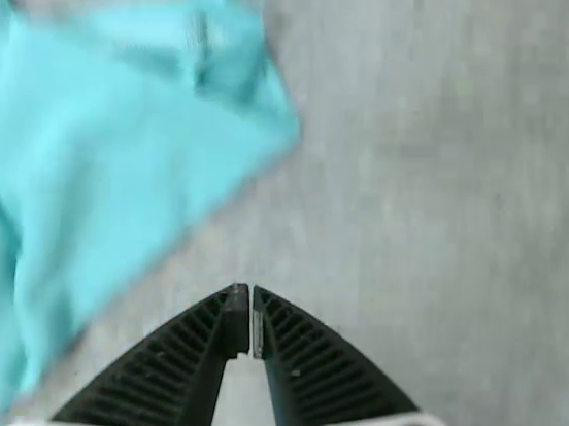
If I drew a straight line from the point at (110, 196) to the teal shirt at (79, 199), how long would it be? ~1.4 cm.
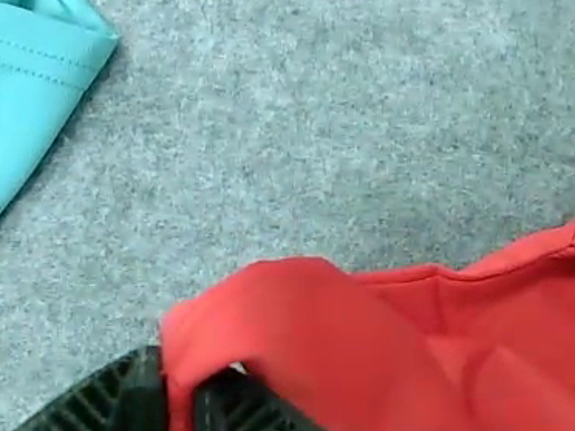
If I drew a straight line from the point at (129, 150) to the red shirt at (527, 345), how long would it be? ~12.6 cm.
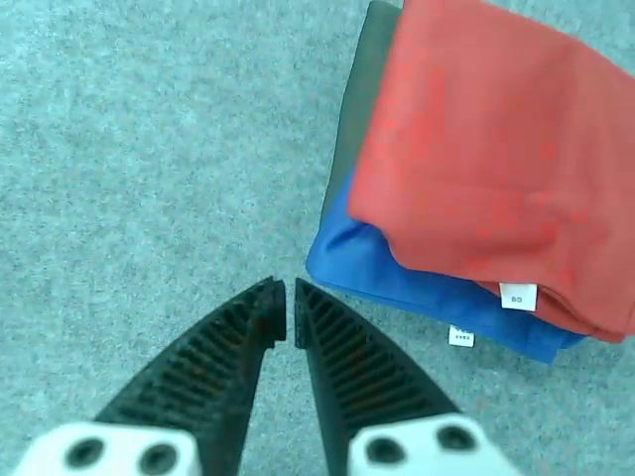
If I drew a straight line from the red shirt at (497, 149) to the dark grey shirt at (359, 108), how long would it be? ~8.2 cm.
